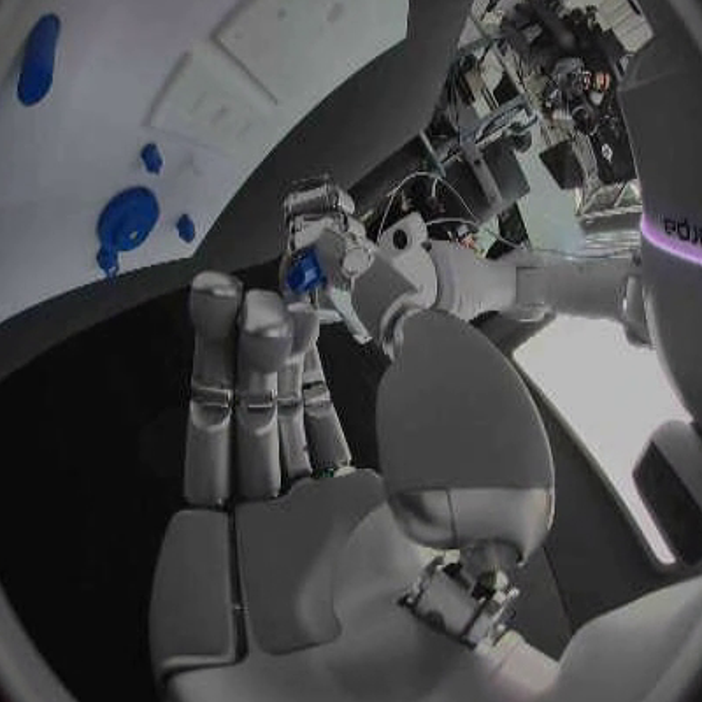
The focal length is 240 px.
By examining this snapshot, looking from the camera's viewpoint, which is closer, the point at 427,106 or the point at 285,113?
the point at 285,113

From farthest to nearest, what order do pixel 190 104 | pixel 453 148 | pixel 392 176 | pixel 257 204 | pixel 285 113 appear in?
1. pixel 392 176
2. pixel 453 148
3. pixel 257 204
4. pixel 285 113
5. pixel 190 104

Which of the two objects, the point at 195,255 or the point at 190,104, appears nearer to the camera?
the point at 190,104

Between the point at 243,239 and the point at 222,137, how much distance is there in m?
0.290

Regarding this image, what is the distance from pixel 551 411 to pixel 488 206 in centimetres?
142.6

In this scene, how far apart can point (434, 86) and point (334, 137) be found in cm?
22.7

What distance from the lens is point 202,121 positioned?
13.0cm

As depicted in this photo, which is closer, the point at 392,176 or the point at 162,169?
the point at 162,169

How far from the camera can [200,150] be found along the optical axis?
0.160m

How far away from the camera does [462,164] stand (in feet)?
3.648

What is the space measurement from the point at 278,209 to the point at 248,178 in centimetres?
18.0

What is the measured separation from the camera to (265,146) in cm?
22.8

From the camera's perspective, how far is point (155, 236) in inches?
7.93

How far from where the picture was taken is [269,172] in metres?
0.292

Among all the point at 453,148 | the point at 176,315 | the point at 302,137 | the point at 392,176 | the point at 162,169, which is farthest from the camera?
the point at 392,176

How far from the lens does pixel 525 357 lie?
194.8 centimetres

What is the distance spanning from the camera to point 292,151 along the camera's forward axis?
283 millimetres

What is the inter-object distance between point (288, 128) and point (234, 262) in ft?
1.104

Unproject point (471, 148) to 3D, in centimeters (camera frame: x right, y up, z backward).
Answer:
(65.1, 87.2, -98.9)

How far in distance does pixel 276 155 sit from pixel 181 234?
148 millimetres

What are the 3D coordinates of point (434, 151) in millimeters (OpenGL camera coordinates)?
(441, 840, -1024)

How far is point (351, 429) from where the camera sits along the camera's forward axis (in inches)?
59.03

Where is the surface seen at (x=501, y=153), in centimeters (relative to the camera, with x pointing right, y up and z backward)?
(85.6, 89.2, -99.1)
